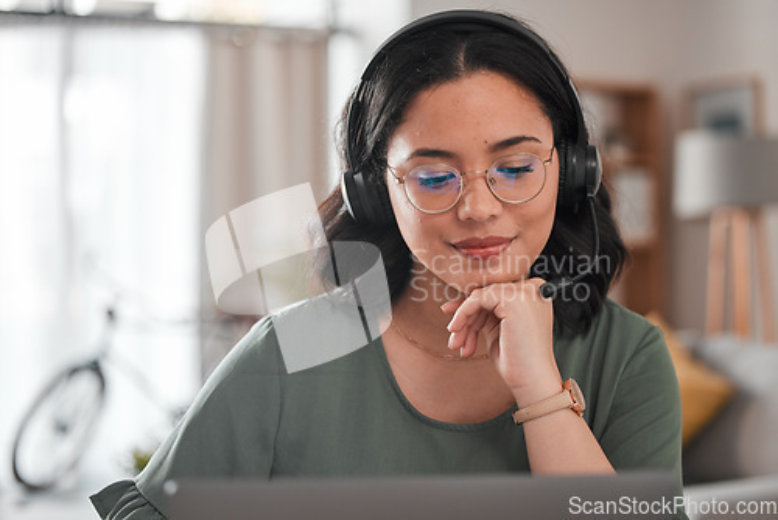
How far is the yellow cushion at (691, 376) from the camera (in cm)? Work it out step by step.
Opposite edges: (650, 312), (688, 443)
Actual size: about 34.2 cm
Size in the image = sqrt((688 - 650)^2 + (443 - 312)^2) = 136 px
Focal length: about 870 px
Distance from the camera = focal length * actual size / size in the image = 870 * 34.2 / 136 = 218.8 cm
